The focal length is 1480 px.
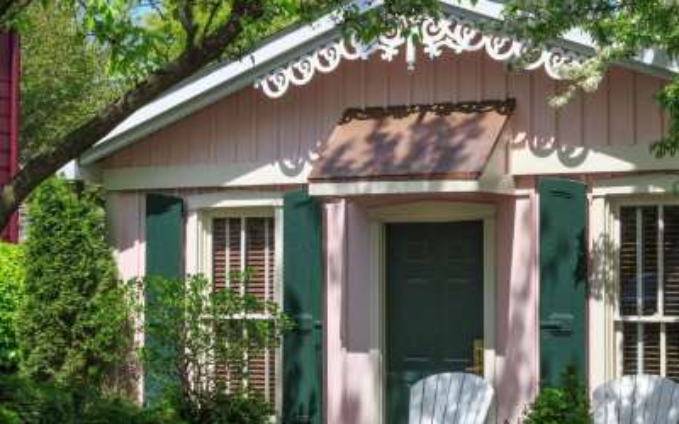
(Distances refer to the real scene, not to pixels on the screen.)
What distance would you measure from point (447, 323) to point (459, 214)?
0.87 meters

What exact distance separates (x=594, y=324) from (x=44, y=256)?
15.9 feet

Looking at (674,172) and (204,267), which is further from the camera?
(204,267)

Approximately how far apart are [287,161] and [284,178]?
14cm

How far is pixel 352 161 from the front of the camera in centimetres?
1143

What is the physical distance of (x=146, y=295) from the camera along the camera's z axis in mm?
12567

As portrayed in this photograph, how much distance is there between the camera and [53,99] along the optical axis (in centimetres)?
3098

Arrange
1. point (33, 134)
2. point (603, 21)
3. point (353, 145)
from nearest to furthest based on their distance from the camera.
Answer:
1. point (603, 21)
2. point (353, 145)
3. point (33, 134)

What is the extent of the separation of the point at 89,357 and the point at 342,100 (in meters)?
3.10

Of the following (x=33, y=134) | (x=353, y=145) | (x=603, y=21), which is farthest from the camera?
(x=33, y=134)

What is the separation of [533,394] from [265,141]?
10.4ft

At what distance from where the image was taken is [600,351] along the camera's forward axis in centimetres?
1077

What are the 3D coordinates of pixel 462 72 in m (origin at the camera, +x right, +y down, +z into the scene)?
(0.96, -1.10, 11.59)

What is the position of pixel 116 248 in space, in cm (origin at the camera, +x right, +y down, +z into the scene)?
(-196, 32, 1307)

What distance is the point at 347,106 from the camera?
1210cm

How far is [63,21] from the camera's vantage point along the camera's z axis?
30406mm

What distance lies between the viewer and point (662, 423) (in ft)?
31.5

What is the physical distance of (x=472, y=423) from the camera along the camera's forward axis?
10.4 meters

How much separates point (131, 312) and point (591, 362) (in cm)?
408

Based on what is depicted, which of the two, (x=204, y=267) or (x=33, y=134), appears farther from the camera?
(x=33, y=134)

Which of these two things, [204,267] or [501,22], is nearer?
[501,22]

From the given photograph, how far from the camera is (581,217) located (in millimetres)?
10815

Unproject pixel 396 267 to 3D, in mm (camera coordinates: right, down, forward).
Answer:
(461, 448, 12020)
